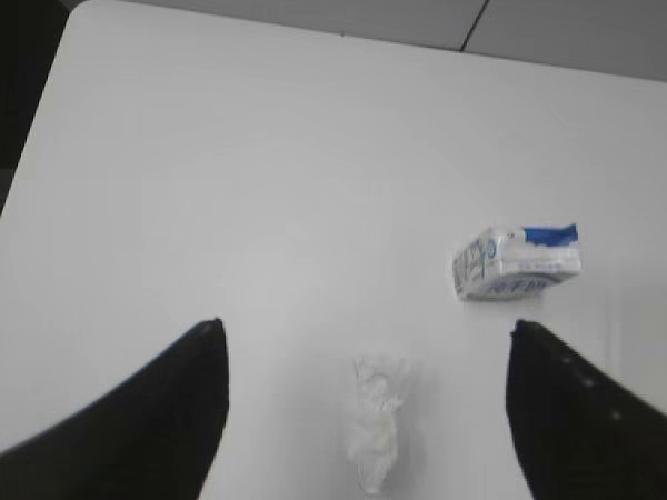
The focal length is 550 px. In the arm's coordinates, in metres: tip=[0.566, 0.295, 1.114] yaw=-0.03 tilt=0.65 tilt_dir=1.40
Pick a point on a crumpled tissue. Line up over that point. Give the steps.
Crumpled tissue: pixel (378, 433)
Where the gripper would land: (313, 365)
Gap right in the image ≈ 0.050 m
Gap up in the image ≈ -0.050 m
Image right, in the arm's axes = (cos(yaw), sin(yaw)) = (cos(-0.03), sin(-0.03)) = (1.000, -0.030)
Image up, in the arm's axes = (-sin(yaw), cos(yaw)) = (0.030, 1.000)
Move = gap right × image right + gap up × image up = 0.050 × (1.000, -0.030) + (-0.050) × (0.030, 1.000) = (0.049, -0.052) m
Target = tip + move = (0.566, 0.295) + (0.049, -0.052) = (0.615, 0.243) m
Distance to move = √(0.049² + (-0.052)²) = 0.071 m
Lined up already (within 0.02 m)? 0.071 ≥ 0.02, so no
